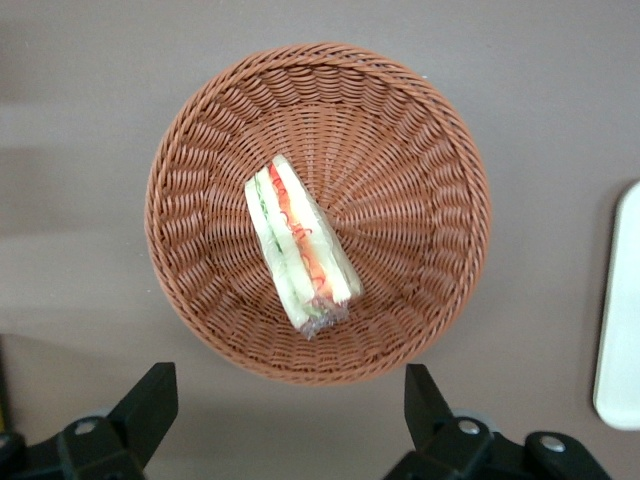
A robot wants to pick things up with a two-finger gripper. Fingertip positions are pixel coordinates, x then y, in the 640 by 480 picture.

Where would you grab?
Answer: [[253, 265], [336, 214]]

